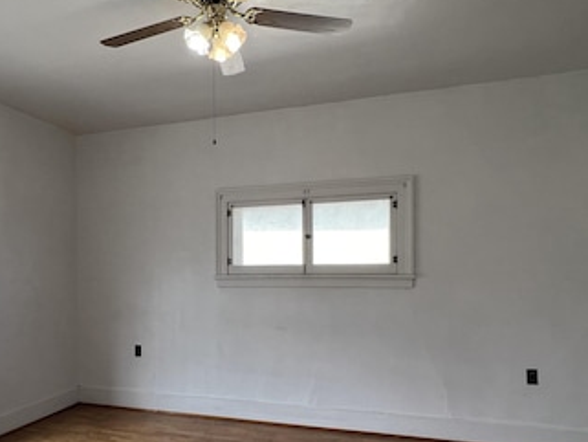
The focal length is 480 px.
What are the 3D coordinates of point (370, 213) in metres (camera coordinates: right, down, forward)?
(0.57, -0.03, 3.94)

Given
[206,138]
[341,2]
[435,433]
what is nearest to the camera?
[341,2]

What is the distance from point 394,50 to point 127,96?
193 centimetres

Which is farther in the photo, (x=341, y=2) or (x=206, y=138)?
(x=206, y=138)

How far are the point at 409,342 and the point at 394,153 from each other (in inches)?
57.7

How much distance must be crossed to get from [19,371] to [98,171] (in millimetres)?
1974

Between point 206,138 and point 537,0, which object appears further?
point 206,138

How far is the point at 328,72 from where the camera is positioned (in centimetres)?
345

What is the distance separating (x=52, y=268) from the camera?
4.08 metres

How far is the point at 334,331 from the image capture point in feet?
12.7

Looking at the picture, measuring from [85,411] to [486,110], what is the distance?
4.15 metres

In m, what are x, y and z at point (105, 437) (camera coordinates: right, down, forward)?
(-1.49, 1.70, 3.37)

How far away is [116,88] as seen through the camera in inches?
137

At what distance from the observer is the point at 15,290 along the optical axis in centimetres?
363

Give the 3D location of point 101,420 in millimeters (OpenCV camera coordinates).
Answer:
(-1682, 1741, 3758)

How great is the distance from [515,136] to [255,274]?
218 cm

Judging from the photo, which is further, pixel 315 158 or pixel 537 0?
pixel 315 158

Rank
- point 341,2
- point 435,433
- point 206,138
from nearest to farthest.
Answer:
point 341,2, point 435,433, point 206,138

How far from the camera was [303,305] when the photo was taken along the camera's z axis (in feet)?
13.0

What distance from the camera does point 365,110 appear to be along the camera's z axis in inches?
158

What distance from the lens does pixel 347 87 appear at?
3.75 meters

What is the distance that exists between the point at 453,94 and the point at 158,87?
2.18 metres

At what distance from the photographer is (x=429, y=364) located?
3689 millimetres
